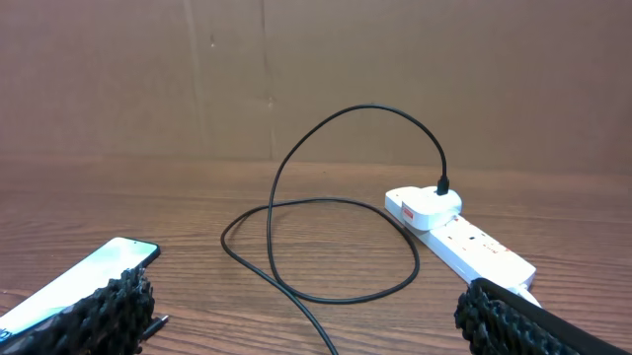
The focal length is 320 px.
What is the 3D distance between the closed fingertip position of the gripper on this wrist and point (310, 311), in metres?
0.238

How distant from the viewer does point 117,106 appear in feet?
2.129

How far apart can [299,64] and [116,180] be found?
0.398 meters

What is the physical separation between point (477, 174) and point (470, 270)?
0.301 m

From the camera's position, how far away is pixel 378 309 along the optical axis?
31.1 centimetres

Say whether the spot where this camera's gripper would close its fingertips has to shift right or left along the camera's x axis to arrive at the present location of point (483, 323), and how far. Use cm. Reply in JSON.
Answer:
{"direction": "right", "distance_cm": 4.7}

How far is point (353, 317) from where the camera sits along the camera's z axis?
11.95 inches

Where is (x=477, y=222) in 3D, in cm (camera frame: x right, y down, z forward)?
(22.6, 6.3, 43.9)

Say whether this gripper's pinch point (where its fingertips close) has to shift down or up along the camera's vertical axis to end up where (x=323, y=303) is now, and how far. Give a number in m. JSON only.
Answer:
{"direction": "down", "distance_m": 0.092}

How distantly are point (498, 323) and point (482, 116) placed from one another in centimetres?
56.0

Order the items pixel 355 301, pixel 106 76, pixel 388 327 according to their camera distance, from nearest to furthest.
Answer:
pixel 388 327 → pixel 355 301 → pixel 106 76

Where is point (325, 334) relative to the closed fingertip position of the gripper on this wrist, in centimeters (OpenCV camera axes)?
(1.1, 10.1, 18.0)

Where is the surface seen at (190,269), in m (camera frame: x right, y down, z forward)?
(-0.142, 0.108, 0.369)

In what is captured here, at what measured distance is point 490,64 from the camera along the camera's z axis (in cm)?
52.4

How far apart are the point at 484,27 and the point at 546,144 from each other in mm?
239

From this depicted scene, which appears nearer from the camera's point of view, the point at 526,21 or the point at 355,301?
the point at 355,301

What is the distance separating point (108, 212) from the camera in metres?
0.486

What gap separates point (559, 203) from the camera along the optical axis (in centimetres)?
47.9

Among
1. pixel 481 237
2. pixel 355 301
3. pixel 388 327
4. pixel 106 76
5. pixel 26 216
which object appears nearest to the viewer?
pixel 388 327

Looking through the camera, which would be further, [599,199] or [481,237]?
[599,199]

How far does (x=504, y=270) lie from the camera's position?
1.027 feet

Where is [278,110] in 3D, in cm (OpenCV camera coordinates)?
(-6.4, -12.4, 60.6)

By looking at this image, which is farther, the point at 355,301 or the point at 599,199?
the point at 599,199

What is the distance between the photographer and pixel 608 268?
0.353 m

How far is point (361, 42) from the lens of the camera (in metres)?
0.537

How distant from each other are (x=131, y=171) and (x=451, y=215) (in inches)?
22.60

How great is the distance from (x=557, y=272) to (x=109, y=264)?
1.660 feet
